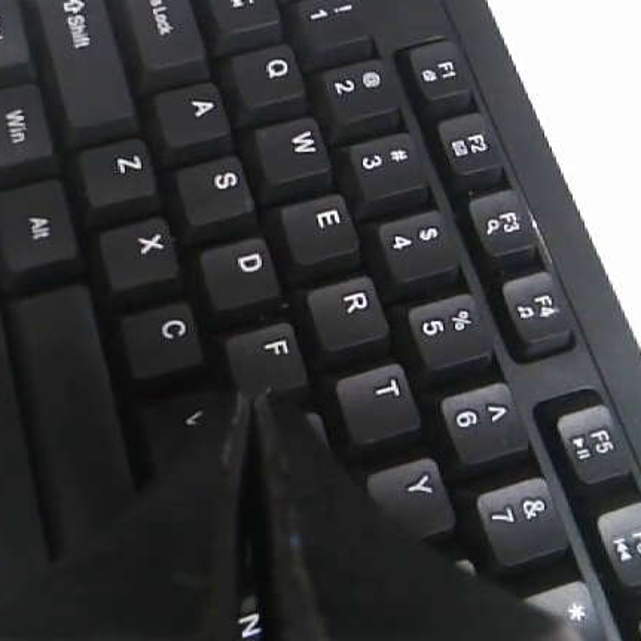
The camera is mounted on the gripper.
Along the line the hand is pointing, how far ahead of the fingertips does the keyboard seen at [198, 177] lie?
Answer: about 5.5 centimetres
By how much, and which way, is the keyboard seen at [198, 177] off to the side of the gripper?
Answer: left by 1.0 centimetres
